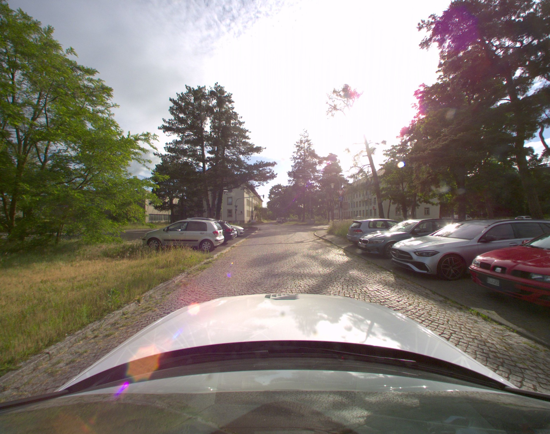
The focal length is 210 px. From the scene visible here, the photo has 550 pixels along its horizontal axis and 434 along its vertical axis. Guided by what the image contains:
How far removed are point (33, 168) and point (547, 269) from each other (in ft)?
51.4

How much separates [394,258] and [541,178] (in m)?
11.9

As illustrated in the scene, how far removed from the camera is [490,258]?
400 centimetres

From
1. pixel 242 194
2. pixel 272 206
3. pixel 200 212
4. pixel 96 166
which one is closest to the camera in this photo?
pixel 96 166

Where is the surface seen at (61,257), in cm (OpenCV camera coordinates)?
(-753, 142, 712)

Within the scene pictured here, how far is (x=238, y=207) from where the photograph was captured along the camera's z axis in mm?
58765

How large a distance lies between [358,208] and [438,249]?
7757 cm

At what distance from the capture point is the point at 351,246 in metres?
11.4

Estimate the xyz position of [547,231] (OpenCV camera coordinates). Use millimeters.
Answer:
(5606, 322, 4298)

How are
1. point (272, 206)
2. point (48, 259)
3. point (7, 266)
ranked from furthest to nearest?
point (272, 206)
point (48, 259)
point (7, 266)

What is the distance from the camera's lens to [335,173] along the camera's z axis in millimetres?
51670

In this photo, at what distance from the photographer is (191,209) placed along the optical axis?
169 ft

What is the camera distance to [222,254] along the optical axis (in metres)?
9.67

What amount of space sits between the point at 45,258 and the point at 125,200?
3569mm

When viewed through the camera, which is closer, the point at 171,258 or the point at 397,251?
the point at 397,251

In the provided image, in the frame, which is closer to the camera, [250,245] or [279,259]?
[279,259]

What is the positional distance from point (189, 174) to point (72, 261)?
21384 millimetres

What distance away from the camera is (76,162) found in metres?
9.44

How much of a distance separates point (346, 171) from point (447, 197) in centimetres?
1235

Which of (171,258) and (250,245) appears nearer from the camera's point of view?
(171,258)

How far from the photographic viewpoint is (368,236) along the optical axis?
840 centimetres

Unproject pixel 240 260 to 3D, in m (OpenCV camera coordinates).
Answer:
(-1.44, 1.66, 7.72)

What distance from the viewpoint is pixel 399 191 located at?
109ft
